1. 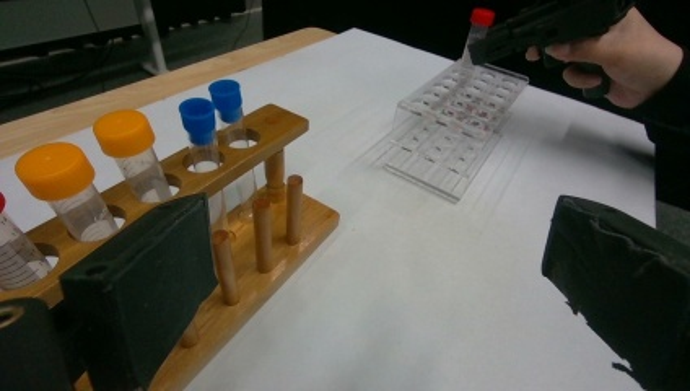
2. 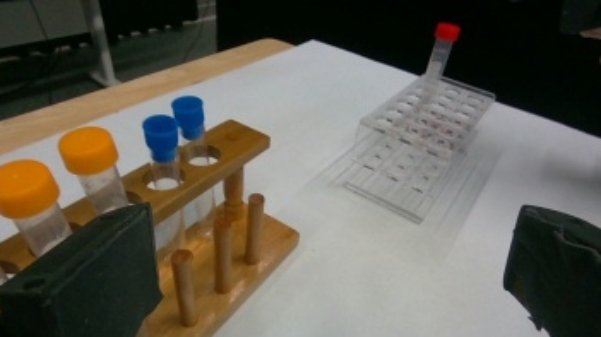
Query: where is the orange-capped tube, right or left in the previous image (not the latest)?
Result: left
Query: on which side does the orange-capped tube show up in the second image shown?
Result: left
